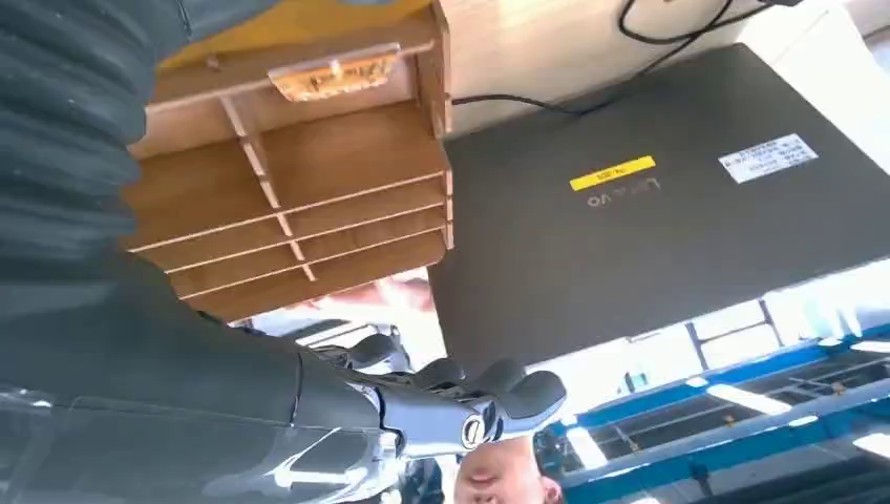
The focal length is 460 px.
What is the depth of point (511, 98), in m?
0.44
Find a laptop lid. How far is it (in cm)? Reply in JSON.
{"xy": [672, 201], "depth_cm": 38.8}
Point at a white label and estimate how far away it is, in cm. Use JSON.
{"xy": [771, 158], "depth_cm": 38.5}
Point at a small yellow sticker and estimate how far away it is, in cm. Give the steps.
Location: (612, 173)
Edge pixels: (572, 186), (653, 160)
Apparent size = √((653 - 572)² + (186 - 160)²) = 85 px
Real size ≈ 7.7 cm
Depth = focal length · real size / apparent size = 460 · 7.7 / 85 = 41.7 cm
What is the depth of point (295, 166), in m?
0.27
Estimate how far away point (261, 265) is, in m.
0.31
